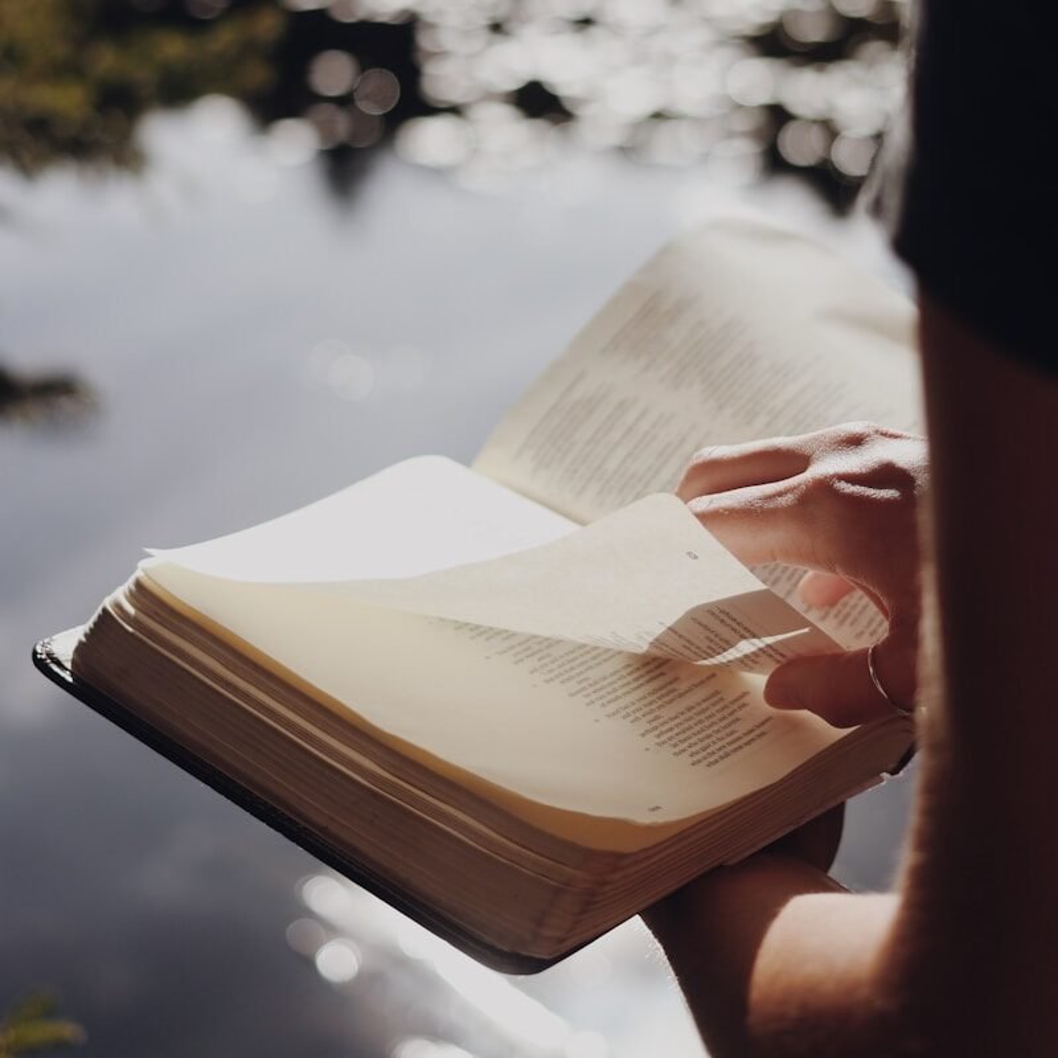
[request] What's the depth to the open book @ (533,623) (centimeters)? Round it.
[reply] 66
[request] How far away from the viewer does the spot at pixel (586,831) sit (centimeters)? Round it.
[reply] 61
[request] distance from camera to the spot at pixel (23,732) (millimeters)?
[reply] 928
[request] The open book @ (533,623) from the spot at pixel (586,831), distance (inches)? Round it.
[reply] 3
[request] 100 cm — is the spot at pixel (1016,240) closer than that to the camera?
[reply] yes
